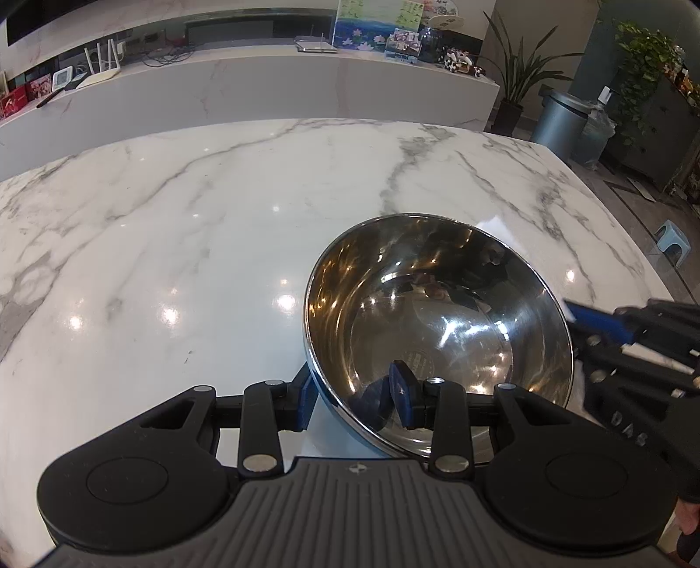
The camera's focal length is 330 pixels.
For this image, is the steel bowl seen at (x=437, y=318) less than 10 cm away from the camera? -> no
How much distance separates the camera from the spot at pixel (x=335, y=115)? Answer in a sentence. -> From where the picture was taken, the spot at pixel (x=335, y=115) is about 124.2 cm away.
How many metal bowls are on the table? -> There is one metal bowl on the table.
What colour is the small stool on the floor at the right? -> The small stool is light blue.
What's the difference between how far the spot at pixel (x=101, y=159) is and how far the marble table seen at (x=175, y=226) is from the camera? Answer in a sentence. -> The range offset of the spot at pixel (x=101, y=159) beyond the marble table seen at (x=175, y=226) is 5.2 cm.
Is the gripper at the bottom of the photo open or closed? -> The gripper is open, with a gap between its two fingers.
